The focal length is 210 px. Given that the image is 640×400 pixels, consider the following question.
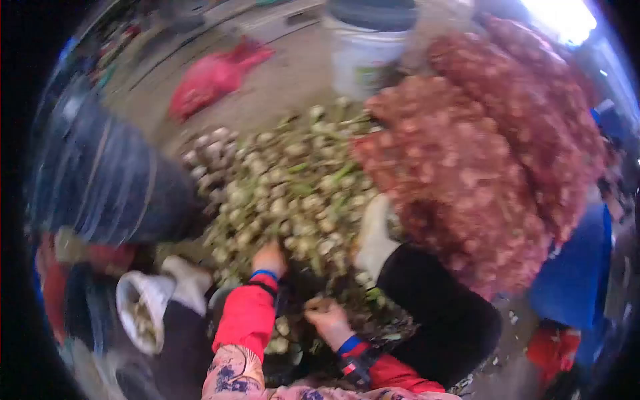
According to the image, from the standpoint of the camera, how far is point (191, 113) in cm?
75.3

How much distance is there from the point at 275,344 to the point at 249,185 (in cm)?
50.2

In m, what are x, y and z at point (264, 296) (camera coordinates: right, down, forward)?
(-0.147, 0.179, 0.359)

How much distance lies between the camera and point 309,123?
0.733 m

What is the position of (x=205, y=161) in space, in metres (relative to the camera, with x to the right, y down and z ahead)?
(-0.526, -0.176, 0.678)

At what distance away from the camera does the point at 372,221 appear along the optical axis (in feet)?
1.985

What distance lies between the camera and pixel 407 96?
470mm

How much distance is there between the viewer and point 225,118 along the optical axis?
0.742m

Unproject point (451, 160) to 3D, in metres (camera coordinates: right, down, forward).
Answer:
(0.261, -0.106, 0.421)

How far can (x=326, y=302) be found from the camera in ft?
1.362

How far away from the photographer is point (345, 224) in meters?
0.666

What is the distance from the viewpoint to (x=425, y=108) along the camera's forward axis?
44.0cm

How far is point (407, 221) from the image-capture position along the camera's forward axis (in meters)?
0.612

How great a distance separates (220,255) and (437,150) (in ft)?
2.410

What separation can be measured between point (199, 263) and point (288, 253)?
1.277ft
